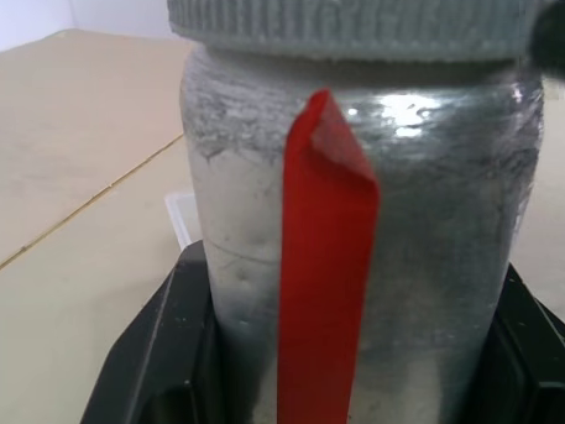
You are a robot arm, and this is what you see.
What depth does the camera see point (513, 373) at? 6.0 cm
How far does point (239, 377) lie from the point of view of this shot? 6.9 cm
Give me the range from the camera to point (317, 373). 6.0 cm
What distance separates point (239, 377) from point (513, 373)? 3.6 cm
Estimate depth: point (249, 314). 6.2 cm
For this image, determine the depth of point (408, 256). 5.5 cm
